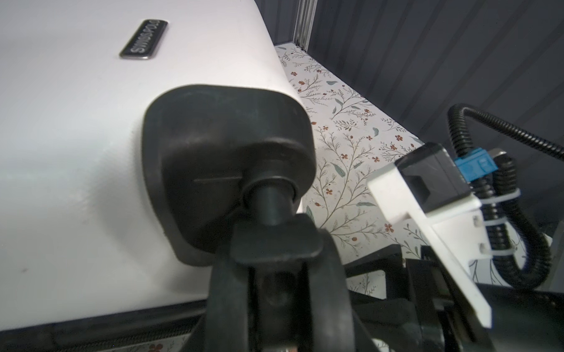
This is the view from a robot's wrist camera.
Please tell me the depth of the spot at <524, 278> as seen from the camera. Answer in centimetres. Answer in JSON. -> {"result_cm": 12.6}
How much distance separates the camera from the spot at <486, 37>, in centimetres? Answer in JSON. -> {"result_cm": 36.8}
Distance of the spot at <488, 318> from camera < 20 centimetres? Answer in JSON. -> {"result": true}
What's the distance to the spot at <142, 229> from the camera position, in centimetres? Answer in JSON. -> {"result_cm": 8.2}
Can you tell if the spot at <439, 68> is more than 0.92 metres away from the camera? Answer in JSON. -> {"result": false}
